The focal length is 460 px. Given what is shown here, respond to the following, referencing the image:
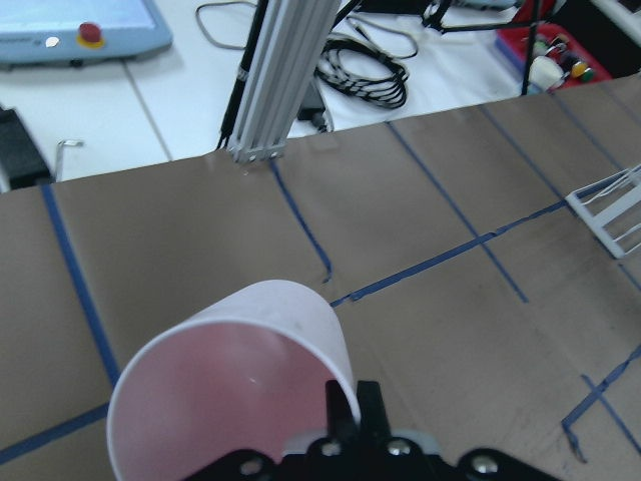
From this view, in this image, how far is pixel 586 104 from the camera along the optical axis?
104.1cm

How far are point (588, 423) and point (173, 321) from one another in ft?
1.60

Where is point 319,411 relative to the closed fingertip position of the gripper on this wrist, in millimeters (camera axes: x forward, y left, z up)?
(53, 14, -20)

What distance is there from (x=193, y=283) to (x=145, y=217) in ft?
0.30

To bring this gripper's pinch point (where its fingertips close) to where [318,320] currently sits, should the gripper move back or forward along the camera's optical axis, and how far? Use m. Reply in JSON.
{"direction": "forward", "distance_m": 0.021}

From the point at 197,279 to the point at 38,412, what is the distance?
0.17 m

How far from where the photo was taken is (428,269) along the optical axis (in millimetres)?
597

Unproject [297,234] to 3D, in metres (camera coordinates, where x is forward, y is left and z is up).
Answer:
(0.552, 0.030, 0.009)

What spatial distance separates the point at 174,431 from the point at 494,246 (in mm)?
578

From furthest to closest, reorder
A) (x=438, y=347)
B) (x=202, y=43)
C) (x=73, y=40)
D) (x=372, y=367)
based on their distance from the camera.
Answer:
1. (x=202, y=43)
2. (x=73, y=40)
3. (x=438, y=347)
4. (x=372, y=367)

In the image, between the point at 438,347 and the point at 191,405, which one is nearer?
the point at 191,405

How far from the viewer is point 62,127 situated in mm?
611

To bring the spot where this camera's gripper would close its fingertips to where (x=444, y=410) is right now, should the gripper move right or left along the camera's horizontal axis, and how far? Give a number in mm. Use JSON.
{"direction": "right", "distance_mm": 116}

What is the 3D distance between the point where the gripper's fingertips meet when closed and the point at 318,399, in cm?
6.0

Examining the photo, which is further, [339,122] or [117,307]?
[339,122]

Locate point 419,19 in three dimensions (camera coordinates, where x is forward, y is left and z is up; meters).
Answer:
(1.119, -0.232, 0.537)

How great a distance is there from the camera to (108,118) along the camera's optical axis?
2.123ft

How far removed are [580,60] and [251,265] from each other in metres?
1.20

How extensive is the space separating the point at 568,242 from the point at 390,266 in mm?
345

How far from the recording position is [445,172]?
72.0cm

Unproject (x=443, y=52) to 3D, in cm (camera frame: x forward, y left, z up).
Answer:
(109.6, -28.4, 44.8)

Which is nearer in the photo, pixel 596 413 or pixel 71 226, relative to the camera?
pixel 71 226

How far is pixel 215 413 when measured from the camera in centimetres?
20.4

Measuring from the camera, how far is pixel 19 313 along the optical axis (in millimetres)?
398

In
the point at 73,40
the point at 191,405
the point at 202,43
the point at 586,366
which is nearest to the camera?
the point at 191,405

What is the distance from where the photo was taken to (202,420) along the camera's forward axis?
0.20m

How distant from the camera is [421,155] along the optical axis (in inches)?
28.38
